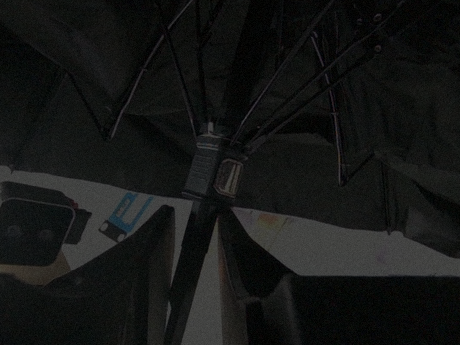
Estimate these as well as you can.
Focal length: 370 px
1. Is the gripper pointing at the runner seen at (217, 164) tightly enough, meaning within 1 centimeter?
No
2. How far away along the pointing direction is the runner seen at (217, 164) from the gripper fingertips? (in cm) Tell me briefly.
About 0.9 centimeters, forward only.
